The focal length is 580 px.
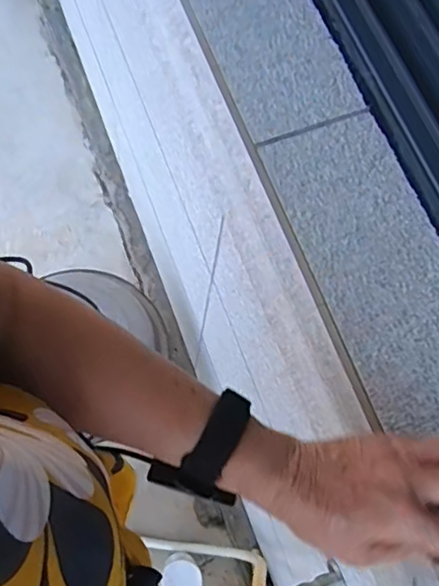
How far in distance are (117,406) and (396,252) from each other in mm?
274

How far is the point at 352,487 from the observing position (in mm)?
391

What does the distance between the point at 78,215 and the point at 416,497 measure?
4.344ft

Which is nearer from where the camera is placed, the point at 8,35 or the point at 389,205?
the point at 389,205

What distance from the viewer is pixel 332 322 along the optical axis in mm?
491

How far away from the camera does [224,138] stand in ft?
1.88

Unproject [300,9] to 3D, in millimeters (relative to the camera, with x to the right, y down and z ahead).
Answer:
(79, -278, 599)

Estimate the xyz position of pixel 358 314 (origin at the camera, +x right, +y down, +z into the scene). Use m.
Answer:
(0.114, 0.018, 0.492)

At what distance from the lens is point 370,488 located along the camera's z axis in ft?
1.27

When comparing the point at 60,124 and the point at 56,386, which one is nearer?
the point at 56,386

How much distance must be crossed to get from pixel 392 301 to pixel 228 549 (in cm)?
97.4

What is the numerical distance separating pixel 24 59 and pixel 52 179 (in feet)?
1.43

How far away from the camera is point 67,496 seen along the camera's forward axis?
0.24m

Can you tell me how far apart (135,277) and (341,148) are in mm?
1042

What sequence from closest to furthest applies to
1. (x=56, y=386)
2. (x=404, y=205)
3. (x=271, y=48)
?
(x=56, y=386) → (x=404, y=205) → (x=271, y=48)

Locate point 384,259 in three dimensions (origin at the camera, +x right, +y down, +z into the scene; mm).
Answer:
(139, -27, 511)

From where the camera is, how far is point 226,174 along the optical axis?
606 millimetres

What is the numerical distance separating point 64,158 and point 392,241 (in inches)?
47.71

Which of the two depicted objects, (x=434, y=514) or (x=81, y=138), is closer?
(x=434, y=514)

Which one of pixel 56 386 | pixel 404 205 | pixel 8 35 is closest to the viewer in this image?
pixel 56 386

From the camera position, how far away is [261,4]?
0.60m

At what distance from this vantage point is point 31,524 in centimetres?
21.5

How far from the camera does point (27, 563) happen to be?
0.21 metres
